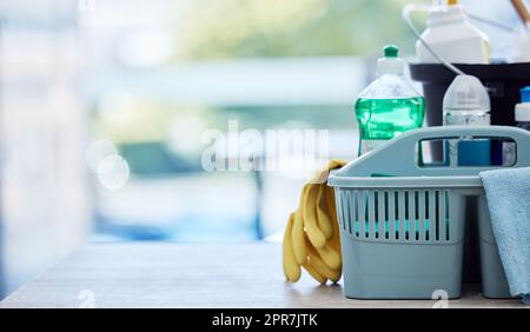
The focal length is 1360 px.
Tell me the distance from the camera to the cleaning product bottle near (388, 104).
1.99m
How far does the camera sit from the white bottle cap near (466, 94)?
1.86m
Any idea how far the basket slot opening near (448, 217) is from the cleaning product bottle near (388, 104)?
0.29m
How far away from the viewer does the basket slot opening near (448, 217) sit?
1.75m
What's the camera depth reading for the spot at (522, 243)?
1.73m
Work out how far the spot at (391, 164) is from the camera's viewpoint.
1.78m
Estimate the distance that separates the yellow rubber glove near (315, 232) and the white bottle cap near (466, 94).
0.28m
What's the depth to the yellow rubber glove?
1.87m
